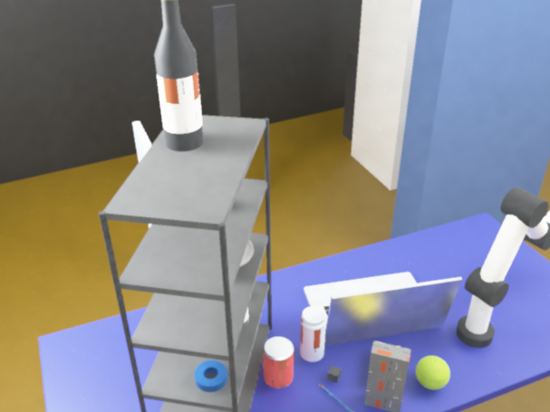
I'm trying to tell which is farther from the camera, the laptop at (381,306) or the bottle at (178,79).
laptop
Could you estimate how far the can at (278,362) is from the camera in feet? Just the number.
4.5
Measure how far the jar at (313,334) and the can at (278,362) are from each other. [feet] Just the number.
0.4
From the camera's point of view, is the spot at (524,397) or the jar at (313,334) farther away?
spot at (524,397)
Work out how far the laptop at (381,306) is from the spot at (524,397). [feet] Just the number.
3.9
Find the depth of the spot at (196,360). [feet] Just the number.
4.3
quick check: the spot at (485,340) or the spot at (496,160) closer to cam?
spot at (485,340)
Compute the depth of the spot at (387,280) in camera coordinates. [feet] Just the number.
5.7
